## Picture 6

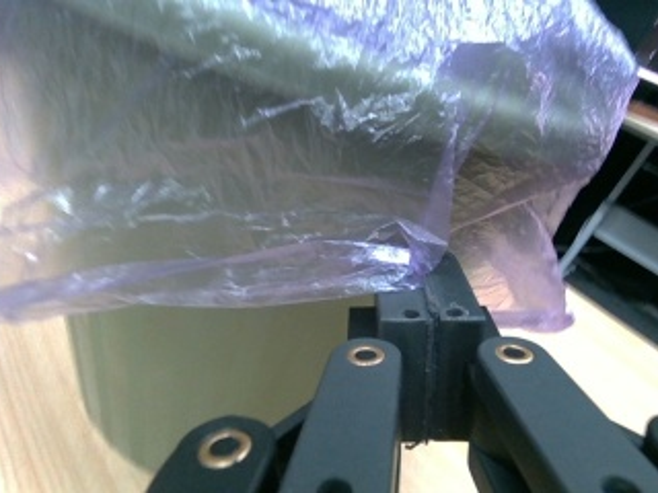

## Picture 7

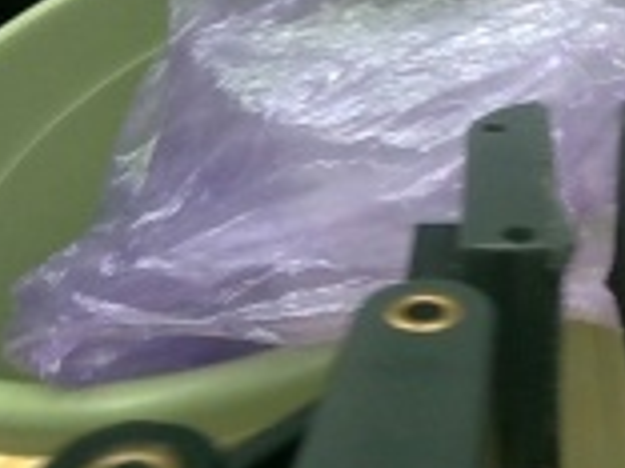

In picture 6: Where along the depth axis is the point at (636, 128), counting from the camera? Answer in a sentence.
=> From where the picture was taken, the point at (636, 128) is about 125.3 centimeters away.
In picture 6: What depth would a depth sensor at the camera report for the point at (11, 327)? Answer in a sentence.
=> The range from the camera to the point at (11, 327) is 24.6 centimeters.
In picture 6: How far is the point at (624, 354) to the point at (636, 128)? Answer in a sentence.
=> The actual distance between the point at (624, 354) and the point at (636, 128) is close to 117.7 centimeters.
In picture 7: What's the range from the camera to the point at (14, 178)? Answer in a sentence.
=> The point at (14, 178) appears at a camera distance of 28.0 centimeters.
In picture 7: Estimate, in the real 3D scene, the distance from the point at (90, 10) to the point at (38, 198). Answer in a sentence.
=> The distance from the point at (90, 10) to the point at (38, 198) is 6.2 centimeters.
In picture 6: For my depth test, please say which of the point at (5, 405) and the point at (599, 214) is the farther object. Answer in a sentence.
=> Depth comparison of the point at (5, 405) and the point at (599, 214): the farther is the point at (599, 214).
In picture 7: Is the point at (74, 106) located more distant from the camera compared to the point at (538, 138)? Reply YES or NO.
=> YES
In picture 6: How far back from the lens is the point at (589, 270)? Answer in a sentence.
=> The camera is separated from the point at (589, 270) by 190.0 centimeters.
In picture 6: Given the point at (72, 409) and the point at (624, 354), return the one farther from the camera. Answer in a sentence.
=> Given the point at (72, 409) and the point at (624, 354), the farther one from the lens is the point at (624, 354).
